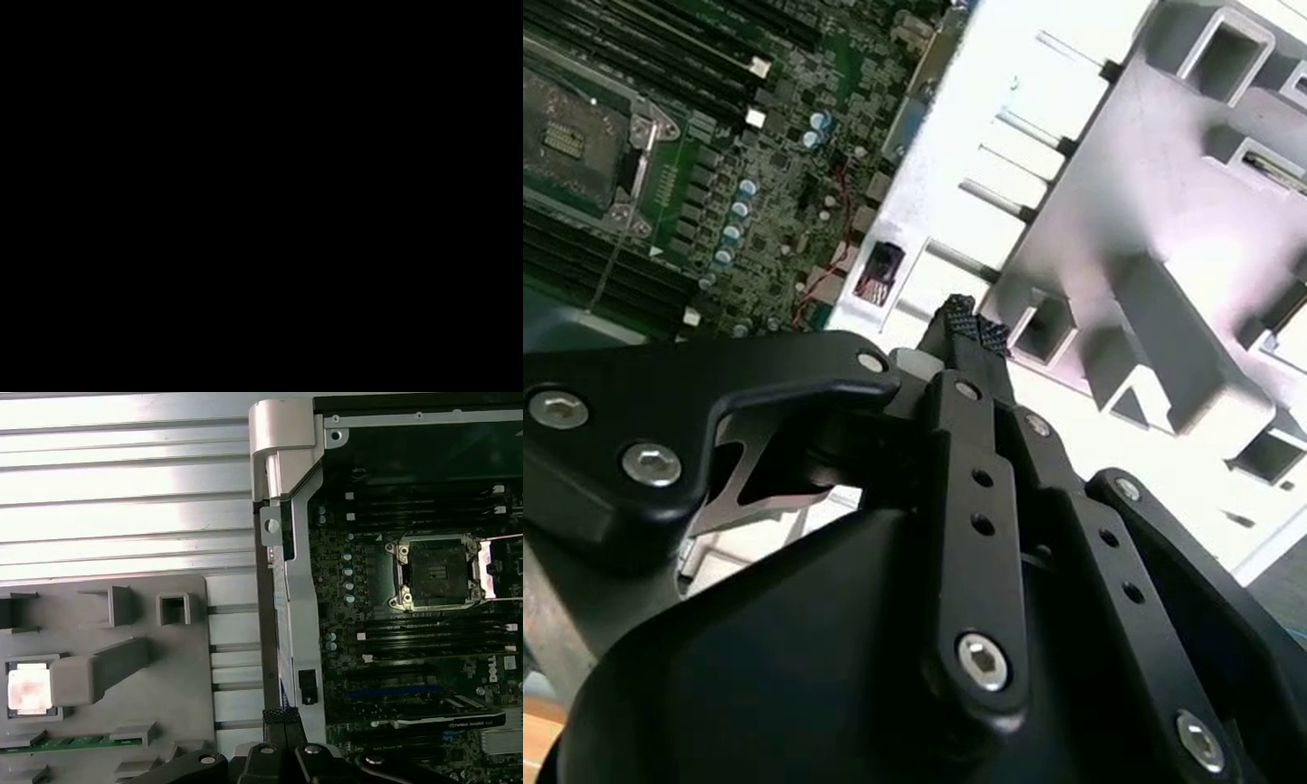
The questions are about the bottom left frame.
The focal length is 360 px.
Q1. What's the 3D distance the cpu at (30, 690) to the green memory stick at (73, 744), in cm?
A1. 6.7 cm

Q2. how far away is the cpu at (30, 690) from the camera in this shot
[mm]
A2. 345 mm

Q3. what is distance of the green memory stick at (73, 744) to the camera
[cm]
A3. 34.2 cm

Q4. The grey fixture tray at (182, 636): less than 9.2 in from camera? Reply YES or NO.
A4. NO

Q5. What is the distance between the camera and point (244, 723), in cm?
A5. 36.9 cm

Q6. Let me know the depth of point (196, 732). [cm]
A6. 36.4 cm

